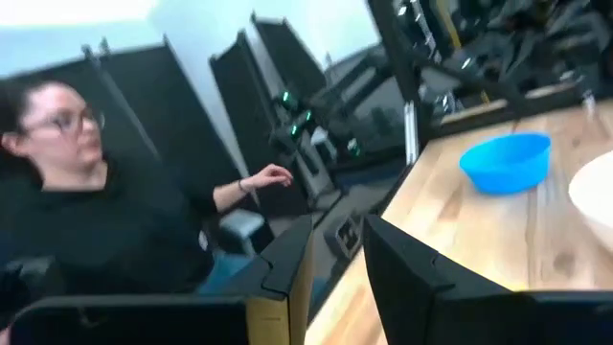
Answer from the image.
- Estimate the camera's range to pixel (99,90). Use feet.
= 5.2
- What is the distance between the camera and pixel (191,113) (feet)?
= 6.4
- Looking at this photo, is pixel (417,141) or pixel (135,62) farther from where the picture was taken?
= pixel (135,62)
